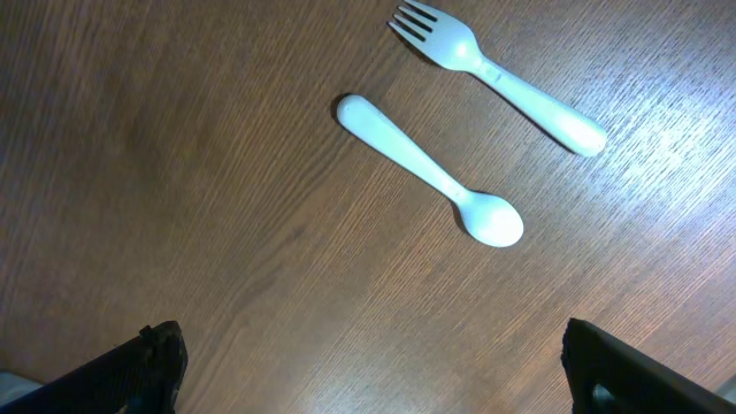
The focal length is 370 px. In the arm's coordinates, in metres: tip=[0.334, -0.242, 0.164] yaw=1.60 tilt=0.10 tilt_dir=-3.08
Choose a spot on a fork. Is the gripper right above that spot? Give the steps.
Fork: at (443, 38)
Going straight down, the gripper lands at: (366, 174)
Error right in the picture ≈ 0.044 m
Error up in the picture ≈ 0.085 m
Picture right, in the arm's axes = (cos(yaw), sin(yaw)) = (cos(1.60), sin(1.60)) = (-0.029, 1.000)
Picture up, in the arm's axes = (-sin(yaw), cos(yaw)) = (-1.000, -0.029)
Move = error right · picture right + error up · picture up = 0.044 · (-0.029, 1.000) + 0.085 · (-1.000, -0.029) = (-0.086, 0.042) m
Target = tip + move = (0.334, -0.242) + (-0.086, 0.042) = (0.248, -0.200) m
Length of the move = √((-0.086)² + 0.042²) = 0.096 m
Lined up (within 0.02 m)? 0.096 ≥ 0.02, so no
